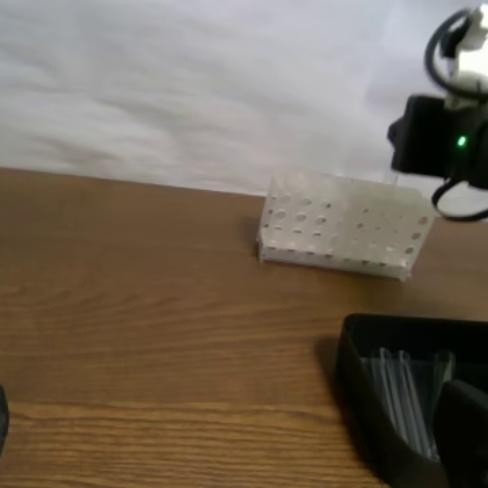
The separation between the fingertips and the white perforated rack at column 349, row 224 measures 42.4cm.
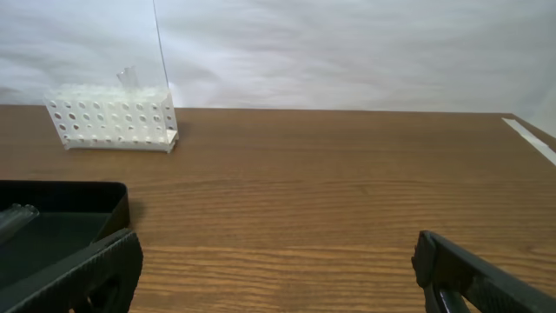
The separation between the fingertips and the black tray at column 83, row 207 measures 33.4cm.
